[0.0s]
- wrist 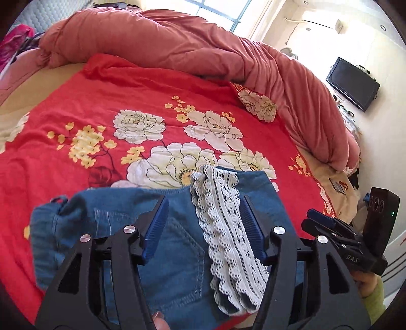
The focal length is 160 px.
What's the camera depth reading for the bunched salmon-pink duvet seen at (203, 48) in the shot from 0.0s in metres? Maybe 0.471 m.
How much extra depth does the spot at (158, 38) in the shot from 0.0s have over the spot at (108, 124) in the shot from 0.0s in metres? The spot at (158, 38) in the shot from 0.0s is farther by 0.145 m.
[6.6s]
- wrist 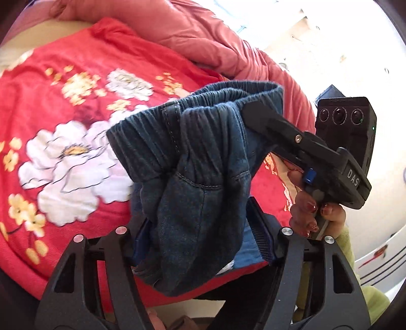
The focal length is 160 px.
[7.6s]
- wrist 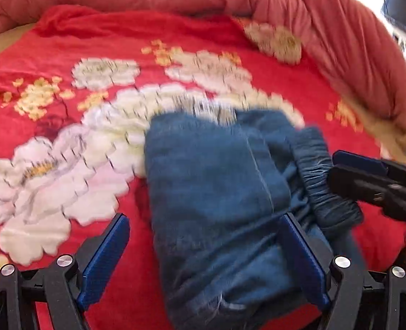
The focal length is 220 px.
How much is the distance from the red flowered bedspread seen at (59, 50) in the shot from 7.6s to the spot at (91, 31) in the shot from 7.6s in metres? Roughly 0.112 m.
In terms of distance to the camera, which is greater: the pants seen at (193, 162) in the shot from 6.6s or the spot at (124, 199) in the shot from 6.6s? The spot at (124, 199) in the shot from 6.6s is more distant.
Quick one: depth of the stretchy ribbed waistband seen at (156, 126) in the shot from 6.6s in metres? 0.084 m, roughly.
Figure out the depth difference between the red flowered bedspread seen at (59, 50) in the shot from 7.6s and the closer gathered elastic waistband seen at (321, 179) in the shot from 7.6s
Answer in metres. That's about 0.177 m.
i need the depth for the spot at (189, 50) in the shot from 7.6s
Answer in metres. Looks like 0.417 m.
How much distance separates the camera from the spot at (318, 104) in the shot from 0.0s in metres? Roughly 0.468 m.
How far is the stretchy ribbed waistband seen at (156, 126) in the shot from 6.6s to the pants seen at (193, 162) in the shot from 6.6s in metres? About 0.029 m, straight-line.
